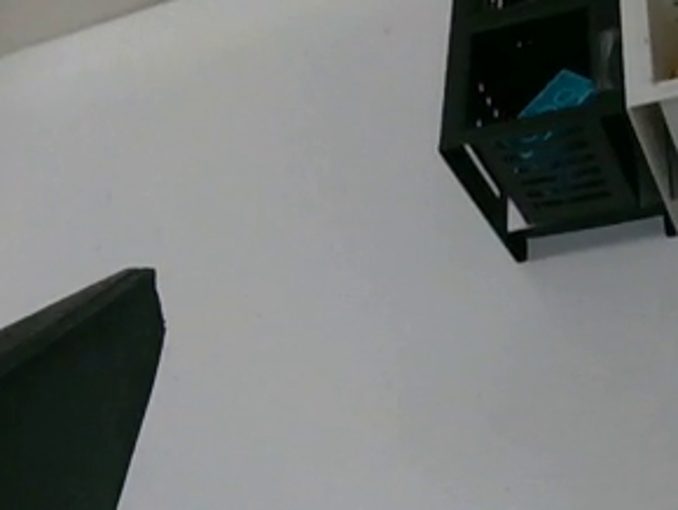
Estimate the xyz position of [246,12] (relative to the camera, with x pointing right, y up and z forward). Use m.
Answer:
(-0.091, 0.243, 0.919)

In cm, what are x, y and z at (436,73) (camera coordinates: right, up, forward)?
(7.9, 14.8, 73.7)

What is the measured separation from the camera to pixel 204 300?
2.416 feet

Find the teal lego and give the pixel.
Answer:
(557, 101)

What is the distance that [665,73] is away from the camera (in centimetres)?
49.3

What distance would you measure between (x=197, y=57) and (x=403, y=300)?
0.407m

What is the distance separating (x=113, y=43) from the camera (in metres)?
1.013

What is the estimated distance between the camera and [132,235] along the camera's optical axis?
2.697ft

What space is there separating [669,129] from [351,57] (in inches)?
14.83

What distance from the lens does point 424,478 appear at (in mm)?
562

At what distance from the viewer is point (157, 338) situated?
0.154 meters

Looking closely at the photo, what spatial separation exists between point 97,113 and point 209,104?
15.1 centimetres

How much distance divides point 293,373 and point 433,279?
0.384ft

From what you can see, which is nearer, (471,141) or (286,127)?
(471,141)

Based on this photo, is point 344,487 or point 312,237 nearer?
point 344,487

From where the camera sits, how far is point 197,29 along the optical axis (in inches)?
37.30

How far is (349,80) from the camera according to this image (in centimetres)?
78.7

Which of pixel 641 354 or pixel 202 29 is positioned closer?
pixel 641 354
